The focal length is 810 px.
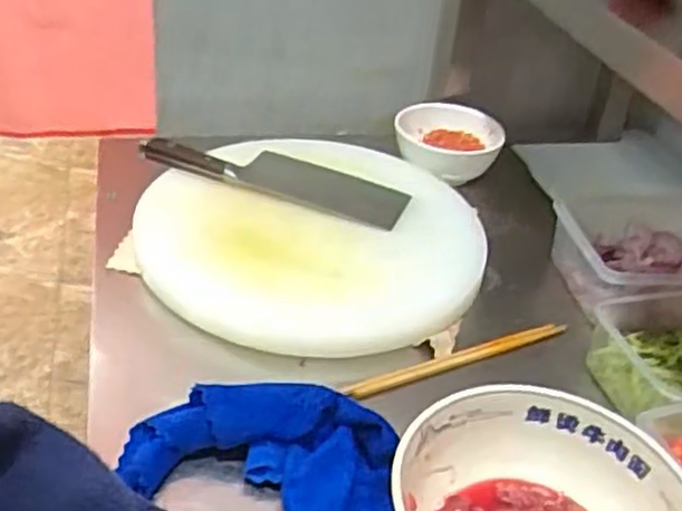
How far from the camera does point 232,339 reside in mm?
748

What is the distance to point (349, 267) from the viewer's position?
832 mm

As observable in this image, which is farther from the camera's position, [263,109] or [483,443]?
[263,109]

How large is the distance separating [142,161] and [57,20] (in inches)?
12.08

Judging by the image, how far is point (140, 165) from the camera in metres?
0.948

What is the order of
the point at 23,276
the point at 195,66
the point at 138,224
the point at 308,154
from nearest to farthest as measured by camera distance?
the point at 138,224 → the point at 308,154 → the point at 195,66 → the point at 23,276

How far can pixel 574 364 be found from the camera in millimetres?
779

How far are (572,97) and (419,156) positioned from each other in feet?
0.997

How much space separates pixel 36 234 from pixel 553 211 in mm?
1828

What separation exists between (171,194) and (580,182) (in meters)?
0.514

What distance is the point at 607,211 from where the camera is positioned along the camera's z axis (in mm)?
900

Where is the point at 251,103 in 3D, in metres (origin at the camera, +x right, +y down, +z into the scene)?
(-0.125, -0.214, 1.129)

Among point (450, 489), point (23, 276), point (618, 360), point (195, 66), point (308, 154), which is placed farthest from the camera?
point (23, 276)

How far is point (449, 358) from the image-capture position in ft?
2.437

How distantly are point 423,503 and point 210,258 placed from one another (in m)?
0.363

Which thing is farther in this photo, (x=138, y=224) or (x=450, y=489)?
(x=138, y=224)

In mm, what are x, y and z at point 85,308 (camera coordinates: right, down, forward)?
(-654, 136, 2053)

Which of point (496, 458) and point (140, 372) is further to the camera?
point (140, 372)

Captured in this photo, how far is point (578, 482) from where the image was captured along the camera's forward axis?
0.598m

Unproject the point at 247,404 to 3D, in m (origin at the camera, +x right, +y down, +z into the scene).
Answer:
(-0.074, 0.117, 0.635)

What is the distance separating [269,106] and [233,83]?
0.195ft

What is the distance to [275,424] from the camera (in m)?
0.624

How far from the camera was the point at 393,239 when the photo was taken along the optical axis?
34.24 inches
